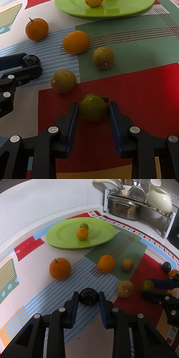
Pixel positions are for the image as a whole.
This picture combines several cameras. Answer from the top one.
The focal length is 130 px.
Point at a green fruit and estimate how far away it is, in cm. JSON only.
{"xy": [94, 110], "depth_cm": 10.8}
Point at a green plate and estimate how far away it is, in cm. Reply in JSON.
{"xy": [134, 3], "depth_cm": 21.4}
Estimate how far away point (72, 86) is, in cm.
13.6
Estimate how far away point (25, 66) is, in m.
0.152
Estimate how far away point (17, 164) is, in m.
0.045
